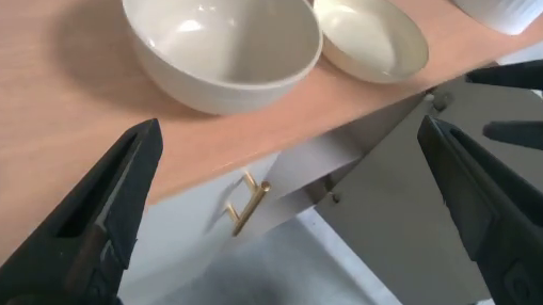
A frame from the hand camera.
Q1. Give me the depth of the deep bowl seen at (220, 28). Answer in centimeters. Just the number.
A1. 33.1

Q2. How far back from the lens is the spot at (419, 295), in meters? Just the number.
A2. 0.904

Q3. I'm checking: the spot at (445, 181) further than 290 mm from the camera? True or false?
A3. false

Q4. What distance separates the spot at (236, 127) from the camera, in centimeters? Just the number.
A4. 28.4

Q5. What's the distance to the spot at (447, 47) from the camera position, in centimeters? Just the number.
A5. 48.9

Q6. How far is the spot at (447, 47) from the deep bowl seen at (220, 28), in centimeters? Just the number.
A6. 33.8

